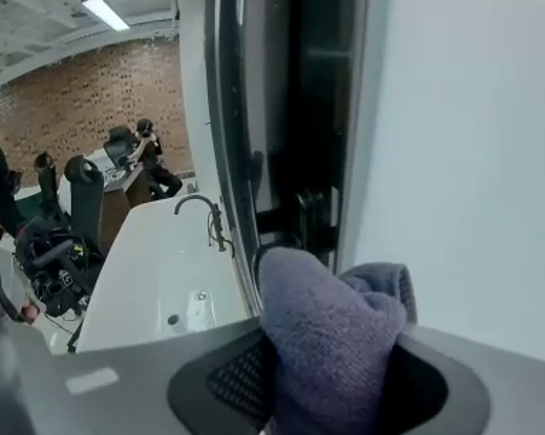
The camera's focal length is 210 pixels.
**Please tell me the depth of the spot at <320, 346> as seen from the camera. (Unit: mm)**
72mm.

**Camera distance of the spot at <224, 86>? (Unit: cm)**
17.7cm.

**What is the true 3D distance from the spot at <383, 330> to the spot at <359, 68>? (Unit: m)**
0.114m.

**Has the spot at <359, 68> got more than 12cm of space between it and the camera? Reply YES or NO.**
NO.

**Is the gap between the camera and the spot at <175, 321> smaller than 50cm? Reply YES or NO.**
NO.

